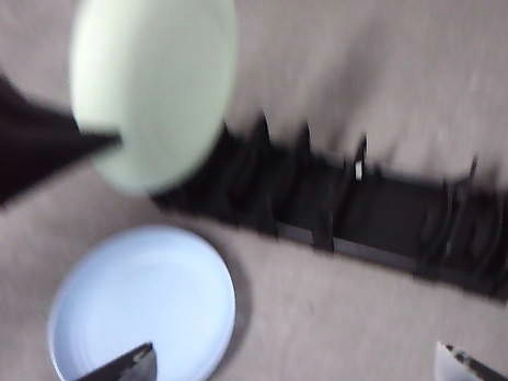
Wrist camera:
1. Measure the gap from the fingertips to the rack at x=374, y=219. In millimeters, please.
411 mm
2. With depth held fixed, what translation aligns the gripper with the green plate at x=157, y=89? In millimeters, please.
121 mm to the left / 57 mm up
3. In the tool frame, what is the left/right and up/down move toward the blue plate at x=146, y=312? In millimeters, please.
173 mm to the left / 174 mm down
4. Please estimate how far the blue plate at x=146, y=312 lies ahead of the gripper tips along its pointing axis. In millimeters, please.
365 mm
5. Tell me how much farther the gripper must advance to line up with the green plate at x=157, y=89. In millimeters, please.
313 mm
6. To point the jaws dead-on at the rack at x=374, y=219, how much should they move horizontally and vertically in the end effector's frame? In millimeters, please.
75 mm to the right / 78 mm down
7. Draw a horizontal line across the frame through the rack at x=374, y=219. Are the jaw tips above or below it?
below
